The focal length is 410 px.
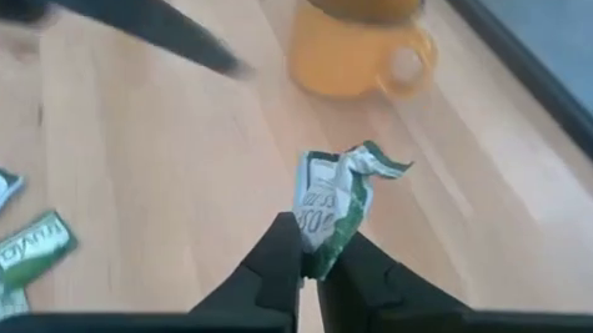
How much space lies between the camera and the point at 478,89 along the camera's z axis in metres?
0.443

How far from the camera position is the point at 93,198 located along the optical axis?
0.296m

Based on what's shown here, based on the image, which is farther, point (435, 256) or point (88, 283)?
point (435, 256)

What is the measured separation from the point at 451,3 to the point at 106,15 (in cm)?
52.6

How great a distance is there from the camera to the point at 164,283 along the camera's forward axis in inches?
10.64

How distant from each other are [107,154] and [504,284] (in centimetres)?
32.7

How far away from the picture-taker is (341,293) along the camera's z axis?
0.075 metres

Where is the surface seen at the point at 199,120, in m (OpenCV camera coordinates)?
(-0.087, -0.041, 0.356)

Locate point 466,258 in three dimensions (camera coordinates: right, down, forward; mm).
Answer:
(131, 72, 325)

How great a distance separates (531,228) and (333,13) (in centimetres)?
24.1

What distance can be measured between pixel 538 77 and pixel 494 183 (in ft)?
0.507

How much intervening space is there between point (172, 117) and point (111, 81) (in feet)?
0.237

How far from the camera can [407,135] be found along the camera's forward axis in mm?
389

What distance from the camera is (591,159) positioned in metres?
0.409

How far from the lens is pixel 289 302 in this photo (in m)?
0.062

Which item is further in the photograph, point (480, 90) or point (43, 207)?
point (480, 90)

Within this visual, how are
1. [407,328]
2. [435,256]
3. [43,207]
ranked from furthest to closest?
[435,256] → [43,207] → [407,328]

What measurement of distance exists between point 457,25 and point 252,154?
1.054 feet

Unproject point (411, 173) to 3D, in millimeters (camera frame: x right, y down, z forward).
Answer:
(99, 7, 364)

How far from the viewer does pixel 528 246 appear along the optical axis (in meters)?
0.342

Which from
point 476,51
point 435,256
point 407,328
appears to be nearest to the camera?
point 407,328

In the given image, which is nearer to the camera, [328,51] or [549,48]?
[328,51]

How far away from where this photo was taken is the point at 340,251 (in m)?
0.083
